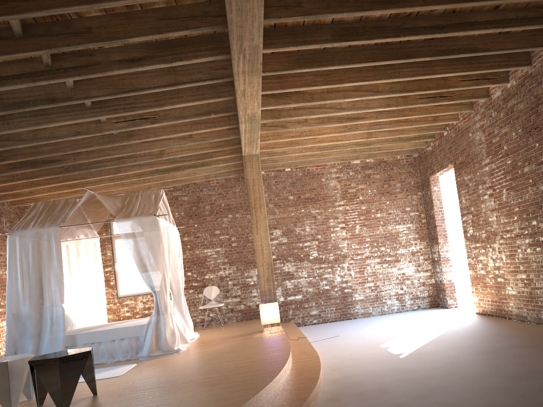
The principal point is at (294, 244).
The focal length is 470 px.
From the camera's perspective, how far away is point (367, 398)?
14.6ft

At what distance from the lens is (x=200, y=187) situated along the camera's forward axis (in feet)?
35.3

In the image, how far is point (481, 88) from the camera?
7.70m

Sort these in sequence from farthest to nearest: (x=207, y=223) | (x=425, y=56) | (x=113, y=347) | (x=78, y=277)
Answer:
(x=207, y=223) > (x=78, y=277) > (x=113, y=347) > (x=425, y=56)

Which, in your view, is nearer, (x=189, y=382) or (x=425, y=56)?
(x=189, y=382)

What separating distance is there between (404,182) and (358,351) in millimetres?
5534

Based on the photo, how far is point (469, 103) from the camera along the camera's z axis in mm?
8289

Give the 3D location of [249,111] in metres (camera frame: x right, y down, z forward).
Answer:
(-0.60, -1.73, 6.07)

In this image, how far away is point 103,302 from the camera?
28.9 feet

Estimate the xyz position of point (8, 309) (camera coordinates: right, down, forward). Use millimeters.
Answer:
(-4167, 959, 6808)

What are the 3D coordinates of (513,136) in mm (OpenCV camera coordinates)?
(3351, -1655, 7197)

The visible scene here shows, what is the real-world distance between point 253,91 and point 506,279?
17.4 feet

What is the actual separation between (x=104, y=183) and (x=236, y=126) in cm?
328

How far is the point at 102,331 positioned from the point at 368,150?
6.66 m

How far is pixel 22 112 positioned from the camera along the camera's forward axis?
19.4ft

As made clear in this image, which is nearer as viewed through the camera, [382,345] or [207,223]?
[382,345]

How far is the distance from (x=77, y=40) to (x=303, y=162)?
7019 mm

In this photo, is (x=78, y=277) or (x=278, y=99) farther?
(x=78, y=277)

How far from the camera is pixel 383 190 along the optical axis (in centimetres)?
1113

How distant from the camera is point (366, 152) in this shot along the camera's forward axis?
413 inches

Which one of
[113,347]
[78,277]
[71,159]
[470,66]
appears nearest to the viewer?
[470,66]

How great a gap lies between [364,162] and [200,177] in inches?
152

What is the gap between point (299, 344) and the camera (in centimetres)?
734
